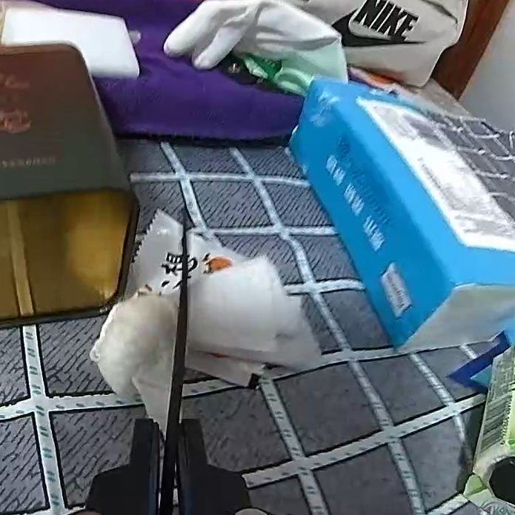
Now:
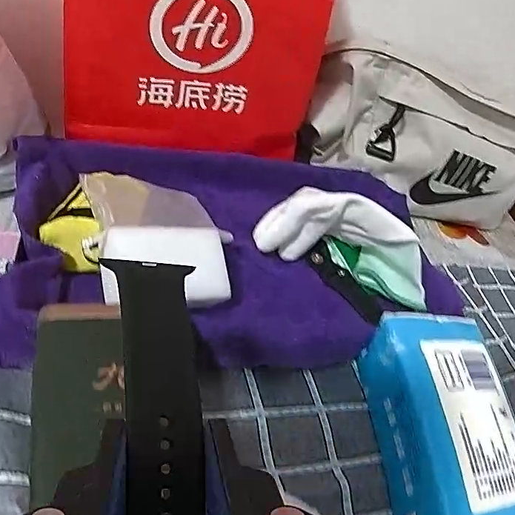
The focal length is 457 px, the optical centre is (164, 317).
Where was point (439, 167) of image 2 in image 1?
[358, 8]
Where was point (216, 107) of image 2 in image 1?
out of view
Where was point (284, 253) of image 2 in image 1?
[198, 59]
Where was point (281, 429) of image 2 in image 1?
[210, 193]
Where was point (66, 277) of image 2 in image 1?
out of view
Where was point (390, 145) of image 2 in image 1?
out of view
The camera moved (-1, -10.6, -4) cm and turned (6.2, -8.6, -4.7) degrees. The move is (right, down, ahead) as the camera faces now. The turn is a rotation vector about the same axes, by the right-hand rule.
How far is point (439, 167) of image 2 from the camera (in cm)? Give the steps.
In image 1: (358, 8)
Lens distortion: too large to triangulate
Depth ≈ 40.3 cm
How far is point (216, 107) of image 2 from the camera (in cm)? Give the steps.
In image 1: out of view, so can't triangulate
Depth ≈ 37.7 cm
